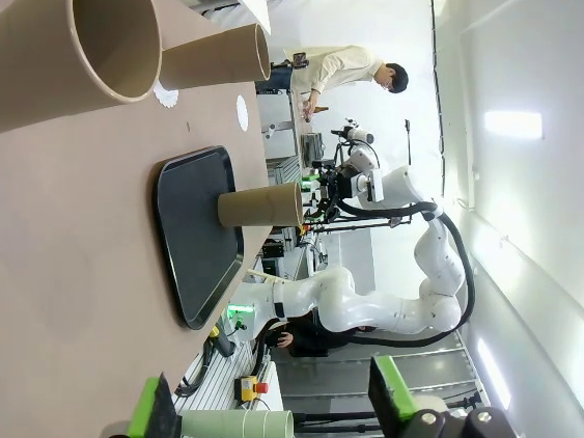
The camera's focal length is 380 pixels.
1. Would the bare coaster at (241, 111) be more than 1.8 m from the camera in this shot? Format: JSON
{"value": false}
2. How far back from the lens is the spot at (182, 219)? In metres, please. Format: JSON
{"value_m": 0.55}
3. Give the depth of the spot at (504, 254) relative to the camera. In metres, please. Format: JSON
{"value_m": 3.04}
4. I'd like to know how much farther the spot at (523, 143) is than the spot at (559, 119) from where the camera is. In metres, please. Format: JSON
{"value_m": 0.57}
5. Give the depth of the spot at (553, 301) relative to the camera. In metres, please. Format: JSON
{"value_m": 2.20}
